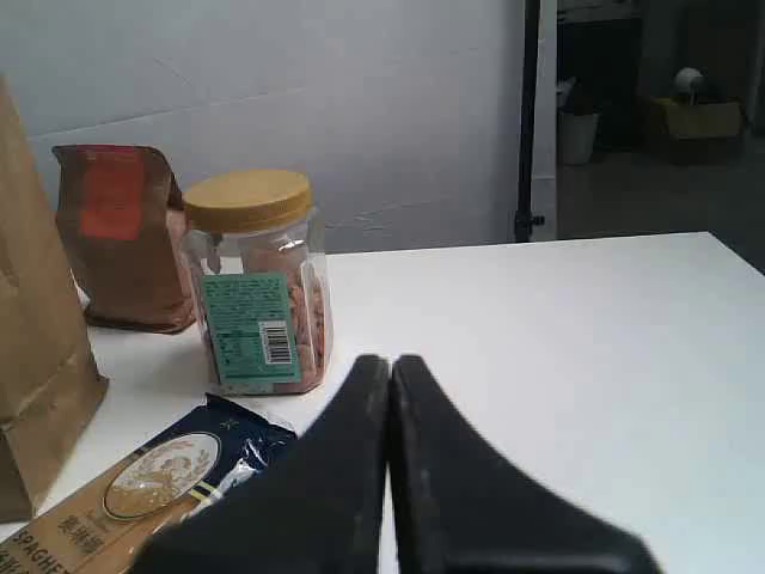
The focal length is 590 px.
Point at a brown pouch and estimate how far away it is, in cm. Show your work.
Location: (121, 233)
Endpoints: (114, 144), (131, 329)
Span in the image = √((131 - 114)² + (329 - 144)²) = 186 px
Real span ≈ 18.6 cm
Depth = focal length × real span / span in the image = 590 × 18.6 / 186 = 59.0 cm
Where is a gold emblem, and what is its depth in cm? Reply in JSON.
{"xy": [161, 480], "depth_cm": 36.3}
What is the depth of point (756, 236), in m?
2.46
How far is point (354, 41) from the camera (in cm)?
86.6
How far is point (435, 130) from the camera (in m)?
0.92
